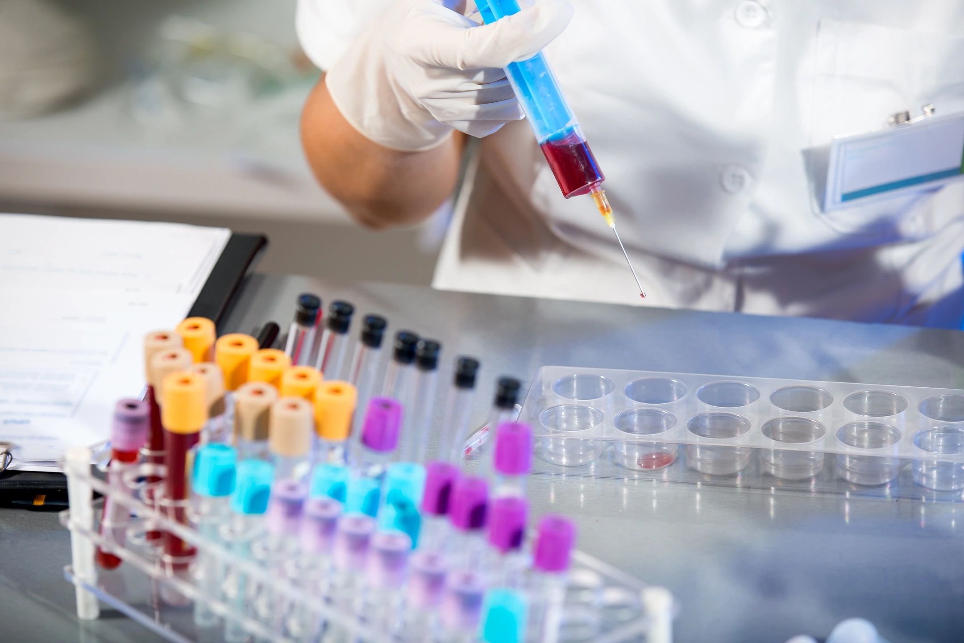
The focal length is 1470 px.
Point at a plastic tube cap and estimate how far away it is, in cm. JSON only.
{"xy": [183, 402], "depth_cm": 53.9}
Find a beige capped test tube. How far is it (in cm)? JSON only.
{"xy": [290, 438], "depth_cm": 53.6}
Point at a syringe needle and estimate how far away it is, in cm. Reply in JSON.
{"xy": [612, 225], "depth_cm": 67.8}
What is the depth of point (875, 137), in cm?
85.3
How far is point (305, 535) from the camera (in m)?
0.528
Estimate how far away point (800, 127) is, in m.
0.872
